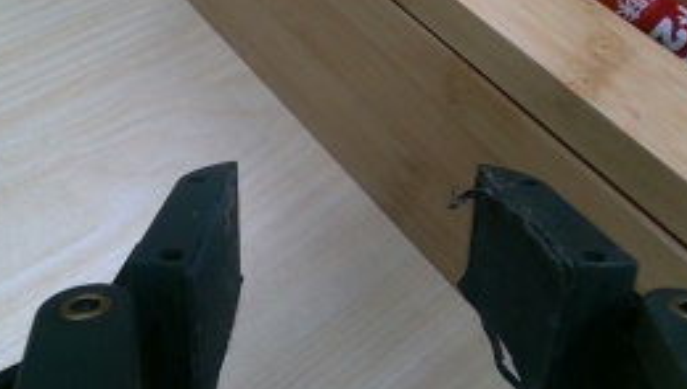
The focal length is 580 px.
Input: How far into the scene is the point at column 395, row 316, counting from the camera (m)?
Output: 0.171
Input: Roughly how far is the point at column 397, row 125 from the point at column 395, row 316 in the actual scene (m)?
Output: 0.056
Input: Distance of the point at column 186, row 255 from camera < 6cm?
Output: No.
